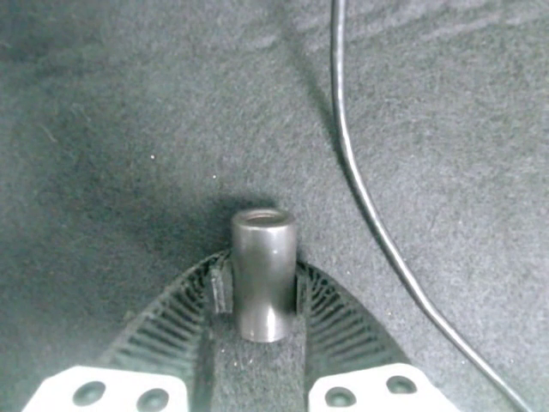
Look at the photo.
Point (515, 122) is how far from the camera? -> Approximately 121 mm
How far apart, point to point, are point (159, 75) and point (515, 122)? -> Approximately 112 mm
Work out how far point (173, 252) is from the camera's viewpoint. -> Approximately 127 mm
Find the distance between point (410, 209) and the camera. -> Approximately 124 mm
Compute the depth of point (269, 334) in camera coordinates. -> Approximately 114 mm
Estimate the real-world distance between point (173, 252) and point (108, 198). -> Approximately 27 mm
